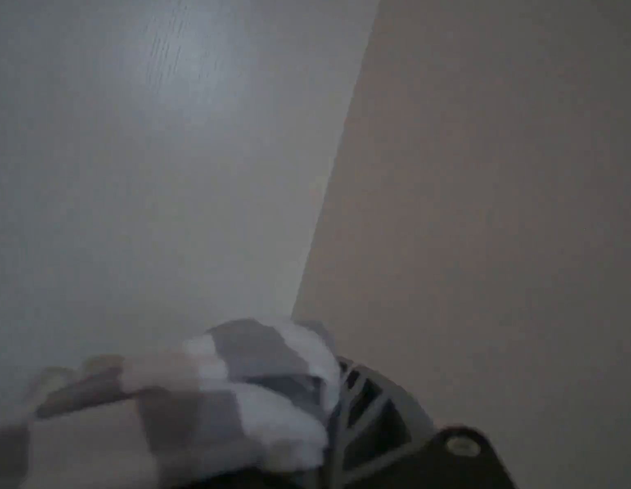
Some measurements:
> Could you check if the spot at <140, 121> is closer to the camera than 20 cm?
No
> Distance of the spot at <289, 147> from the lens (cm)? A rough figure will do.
Roughly 39 cm
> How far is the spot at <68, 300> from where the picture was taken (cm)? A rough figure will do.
Roughly 34 cm
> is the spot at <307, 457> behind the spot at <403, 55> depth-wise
No
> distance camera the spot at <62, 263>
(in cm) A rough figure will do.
Roughly 33 cm
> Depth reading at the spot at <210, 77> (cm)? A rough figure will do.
Roughly 35 cm
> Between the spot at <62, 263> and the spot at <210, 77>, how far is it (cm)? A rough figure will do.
Roughly 21 cm
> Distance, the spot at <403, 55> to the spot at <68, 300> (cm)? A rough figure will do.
Roughly 36 cm
